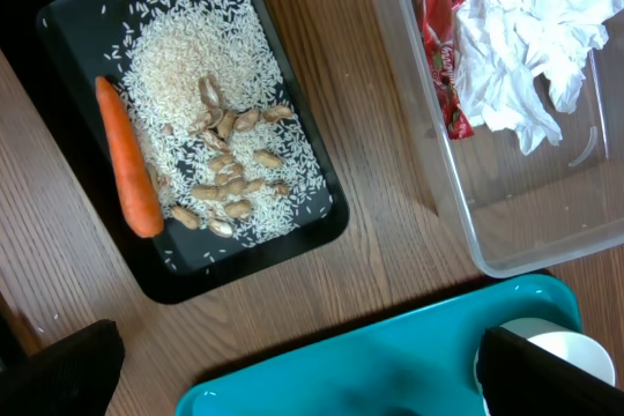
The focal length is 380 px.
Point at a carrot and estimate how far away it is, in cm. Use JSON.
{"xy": [140, 207], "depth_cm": 30.9}
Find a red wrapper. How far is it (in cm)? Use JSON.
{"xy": [432, 17], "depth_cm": 27.2}
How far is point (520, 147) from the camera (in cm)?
33.4
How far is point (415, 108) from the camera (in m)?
0.308
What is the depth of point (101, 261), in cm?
34.8
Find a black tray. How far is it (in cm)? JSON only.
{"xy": [54, 79], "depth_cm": 29.9}
